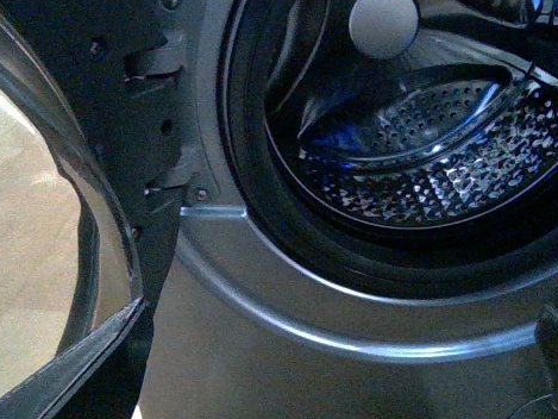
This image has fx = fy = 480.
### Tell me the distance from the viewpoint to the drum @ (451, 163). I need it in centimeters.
Around 76.6 centimeters

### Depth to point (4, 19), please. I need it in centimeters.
Around 19.8 centimeters

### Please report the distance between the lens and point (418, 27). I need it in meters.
Around 0.740 meters

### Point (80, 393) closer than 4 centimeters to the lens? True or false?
False

